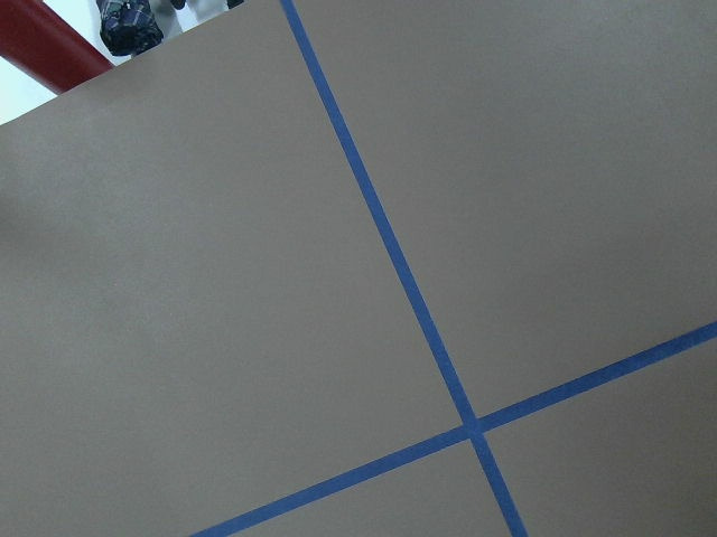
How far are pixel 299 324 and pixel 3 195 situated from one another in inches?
11.82

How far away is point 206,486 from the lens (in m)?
0.39

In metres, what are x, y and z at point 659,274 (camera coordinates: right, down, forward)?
(0.211, 0.002, 0.366)

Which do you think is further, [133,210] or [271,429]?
[133,210]

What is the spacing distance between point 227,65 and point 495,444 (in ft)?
1.23

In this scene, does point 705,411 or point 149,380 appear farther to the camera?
point 149,380

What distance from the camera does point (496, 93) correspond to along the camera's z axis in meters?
0.41

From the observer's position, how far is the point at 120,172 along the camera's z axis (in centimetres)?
44.9

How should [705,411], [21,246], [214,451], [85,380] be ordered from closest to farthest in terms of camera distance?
[705,411] → [214,451] → [85,380] → [21,246]

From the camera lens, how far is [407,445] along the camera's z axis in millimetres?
374

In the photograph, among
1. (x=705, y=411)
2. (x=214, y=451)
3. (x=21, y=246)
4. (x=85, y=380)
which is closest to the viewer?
(x=705, y=411)

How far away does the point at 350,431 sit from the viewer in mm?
382

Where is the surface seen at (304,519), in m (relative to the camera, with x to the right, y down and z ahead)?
(-0.040, 0.180, 0.377)

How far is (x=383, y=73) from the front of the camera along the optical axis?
1.395 feet

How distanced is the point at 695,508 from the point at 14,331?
0.53 m

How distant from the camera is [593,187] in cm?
38.3

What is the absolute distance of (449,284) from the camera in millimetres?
388

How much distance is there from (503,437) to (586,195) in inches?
7.32

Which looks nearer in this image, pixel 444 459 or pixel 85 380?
pixel 444 459

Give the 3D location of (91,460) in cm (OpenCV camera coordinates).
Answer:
(-21.1, 14.9, 41.0)

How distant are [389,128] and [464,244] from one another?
11.2cm

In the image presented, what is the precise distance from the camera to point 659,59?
1.281 feet

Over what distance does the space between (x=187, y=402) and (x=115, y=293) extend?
4.35 inches
